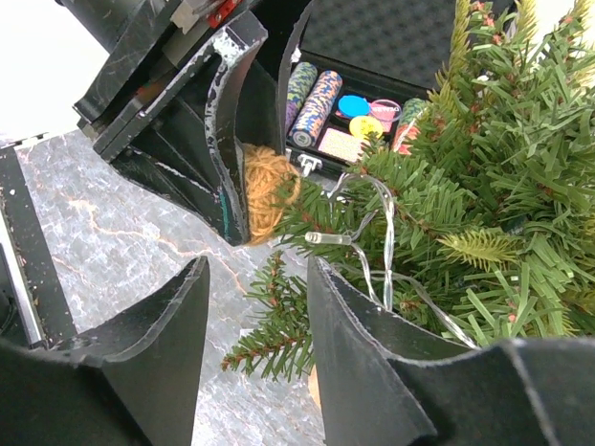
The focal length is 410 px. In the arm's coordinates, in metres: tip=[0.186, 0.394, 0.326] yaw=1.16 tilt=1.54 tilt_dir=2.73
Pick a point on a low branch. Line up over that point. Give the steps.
Low branch: at (279, 331)
Spot straight below the gripper: (246, 338)
Error right in the image: about 0.018 m
Error up in the image: about 0.007 m
Image right, in the arm's axes = (cos(yaw), sin(yaw)) = (cos(1.16), sin(1.16)) = (0.399, 0.917)
Image up, in the arm's axes = (-sin(yaw), cos(yaw)) = (-0.917, 0.399)
Move = error right * image right + error up * image up = 0.018 * (0.399, 0.917) + 0.007 * (-0.917, 0.399) = (0.001, 0.019) m
Target = tip + move = (0.186, 0.394) + (0.001, 0.019) = (0.187, 0.413) m
Distance to move = sqrt(0.001^2 + 0.019^2) = 0.019 m
Lined up before moving (within 0.02 m)? 0.019 < 0.02, so yes
